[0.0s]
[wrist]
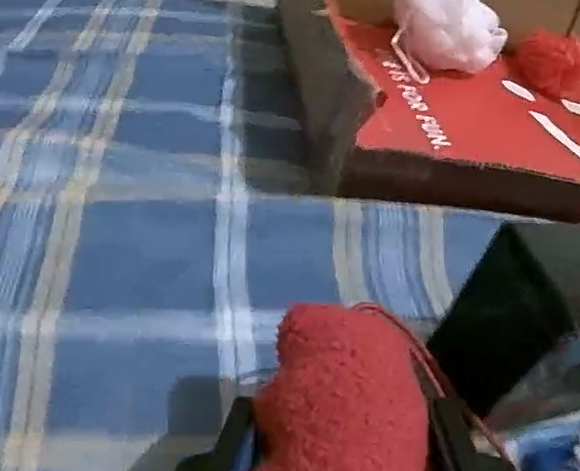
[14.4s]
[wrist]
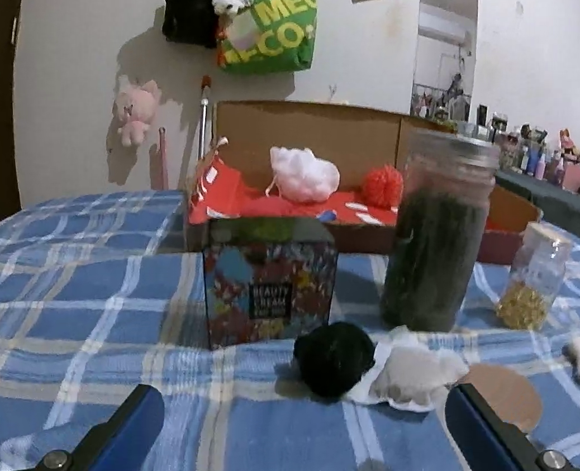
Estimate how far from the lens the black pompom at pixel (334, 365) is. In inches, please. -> That's 5.7 inches.
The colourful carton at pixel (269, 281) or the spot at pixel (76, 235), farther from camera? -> The spot at pixel (76, 235) is farther.
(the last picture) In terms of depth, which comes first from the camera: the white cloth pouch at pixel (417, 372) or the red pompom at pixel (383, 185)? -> Closer: the white cloth pouch
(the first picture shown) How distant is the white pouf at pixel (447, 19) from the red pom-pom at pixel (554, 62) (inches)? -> The distance is about 4.8 inches.
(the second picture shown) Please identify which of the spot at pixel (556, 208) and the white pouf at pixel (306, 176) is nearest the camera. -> That would be the white pouf at pixel (306, 176).
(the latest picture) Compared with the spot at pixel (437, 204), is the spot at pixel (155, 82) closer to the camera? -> No.
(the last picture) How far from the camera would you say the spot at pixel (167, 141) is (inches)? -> Maybe 50.4 inches.
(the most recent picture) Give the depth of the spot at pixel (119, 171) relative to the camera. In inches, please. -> Approximately 51.0 inches.
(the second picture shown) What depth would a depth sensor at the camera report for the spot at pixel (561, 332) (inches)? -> The depth is 7.9 inches.
